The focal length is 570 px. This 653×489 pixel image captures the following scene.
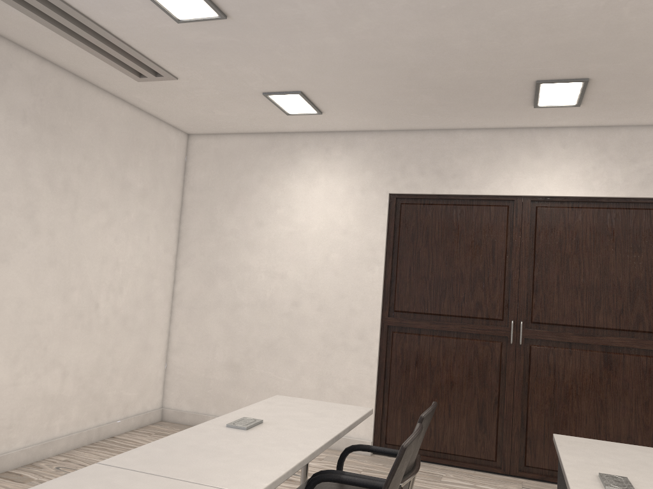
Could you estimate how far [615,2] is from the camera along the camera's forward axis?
279 cm

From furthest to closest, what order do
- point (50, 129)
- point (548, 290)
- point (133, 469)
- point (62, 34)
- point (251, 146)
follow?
point (251, 146)
point (548, 290)
point (50, 129)
point (62, 34)
point (133, 469)

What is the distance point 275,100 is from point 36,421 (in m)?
3.06

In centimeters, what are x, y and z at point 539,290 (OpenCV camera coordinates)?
(178, 38, 473)

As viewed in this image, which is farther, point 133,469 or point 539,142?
point 539,142

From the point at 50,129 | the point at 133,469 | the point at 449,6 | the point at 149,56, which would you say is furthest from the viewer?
the point at 50,129

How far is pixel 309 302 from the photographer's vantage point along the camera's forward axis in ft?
17.4

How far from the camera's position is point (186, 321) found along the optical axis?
18.7ft

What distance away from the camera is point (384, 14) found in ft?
10.1

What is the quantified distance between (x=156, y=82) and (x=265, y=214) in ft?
5.43

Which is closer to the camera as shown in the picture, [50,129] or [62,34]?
[62,34]

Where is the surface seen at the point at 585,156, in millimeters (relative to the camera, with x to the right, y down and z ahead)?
(2139, -732, 4677)

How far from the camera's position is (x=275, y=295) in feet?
17.8

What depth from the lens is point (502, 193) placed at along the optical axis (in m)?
4.85

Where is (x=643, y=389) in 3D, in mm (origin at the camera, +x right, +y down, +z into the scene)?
(2478, 1136, 4417)

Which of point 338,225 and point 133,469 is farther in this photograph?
point 338,225

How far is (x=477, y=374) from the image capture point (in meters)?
4.81

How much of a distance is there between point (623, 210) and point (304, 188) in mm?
2767

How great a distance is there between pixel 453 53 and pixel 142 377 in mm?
3971

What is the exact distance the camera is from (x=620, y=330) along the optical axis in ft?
14.8

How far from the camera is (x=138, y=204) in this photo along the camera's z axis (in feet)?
17.0

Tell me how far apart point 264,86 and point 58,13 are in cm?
149

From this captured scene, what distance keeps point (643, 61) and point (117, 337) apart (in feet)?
14.8
